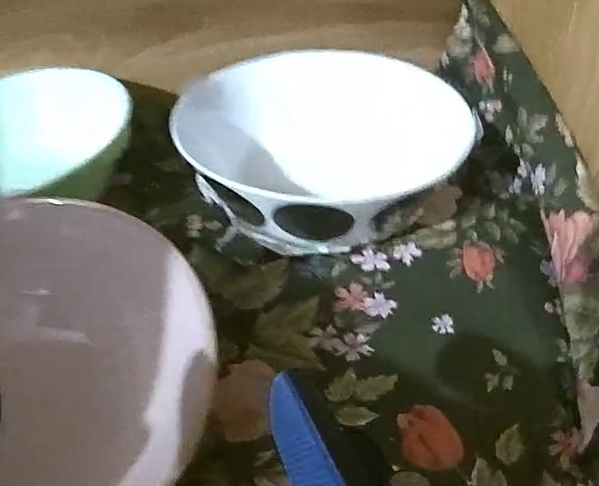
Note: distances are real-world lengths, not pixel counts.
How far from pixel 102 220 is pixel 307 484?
0.14 meters

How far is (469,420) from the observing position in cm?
19.6

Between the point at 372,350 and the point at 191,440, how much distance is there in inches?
4.05

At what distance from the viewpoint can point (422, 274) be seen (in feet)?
0.80

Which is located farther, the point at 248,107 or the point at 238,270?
the point at 248,107

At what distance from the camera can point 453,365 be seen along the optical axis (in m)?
0.21

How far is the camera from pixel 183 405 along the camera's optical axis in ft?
0.47

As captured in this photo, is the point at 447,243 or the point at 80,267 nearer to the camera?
the point at 80,267

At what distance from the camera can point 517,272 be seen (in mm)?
245

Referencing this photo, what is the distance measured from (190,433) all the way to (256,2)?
263 millimetres

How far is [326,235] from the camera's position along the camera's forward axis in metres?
0.23

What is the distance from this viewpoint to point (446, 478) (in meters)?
0.18

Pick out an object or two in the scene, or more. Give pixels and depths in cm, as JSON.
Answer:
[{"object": "mint bowl", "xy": [7, 148], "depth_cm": 30.4}, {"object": "pink plate", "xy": [17, 349], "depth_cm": 19.2}]

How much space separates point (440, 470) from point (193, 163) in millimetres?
157

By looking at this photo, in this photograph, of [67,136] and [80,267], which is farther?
[67,136]

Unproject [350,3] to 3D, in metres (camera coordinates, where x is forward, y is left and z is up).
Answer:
(0.318, -0.040, 0.148)

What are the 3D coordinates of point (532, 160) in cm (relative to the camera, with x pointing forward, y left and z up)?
(24.8, -11.8, 3.9)

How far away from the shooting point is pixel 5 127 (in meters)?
0.30
